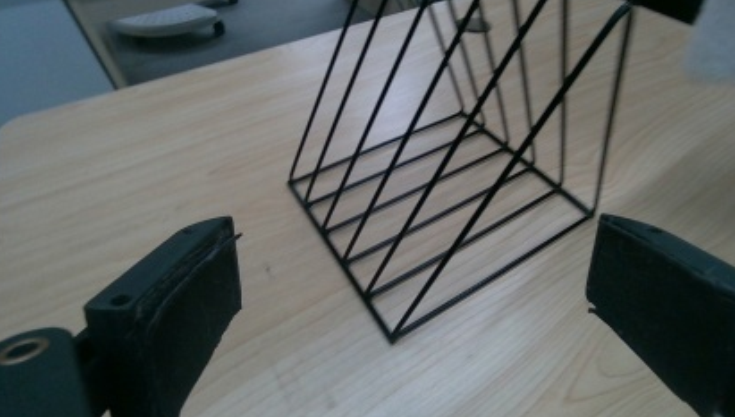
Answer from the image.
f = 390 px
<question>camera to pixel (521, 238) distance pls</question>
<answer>approximately 29.2 cm</answer>
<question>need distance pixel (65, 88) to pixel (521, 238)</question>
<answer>approximately 142.2 cm</answer>
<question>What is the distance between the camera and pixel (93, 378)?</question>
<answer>approximately 5.4 cm</answer>
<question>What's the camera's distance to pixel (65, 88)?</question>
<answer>approximately 118.3 cm</answer>
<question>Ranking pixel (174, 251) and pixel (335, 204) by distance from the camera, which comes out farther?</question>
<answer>pixel (335, 204)</answer>
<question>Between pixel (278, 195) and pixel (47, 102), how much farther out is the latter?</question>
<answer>approximately 85.9 cm</answer>
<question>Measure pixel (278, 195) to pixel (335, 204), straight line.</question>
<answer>approximately 6.1 cm</answer>
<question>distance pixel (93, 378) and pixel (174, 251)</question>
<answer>approximately 2.3 cm</answer>
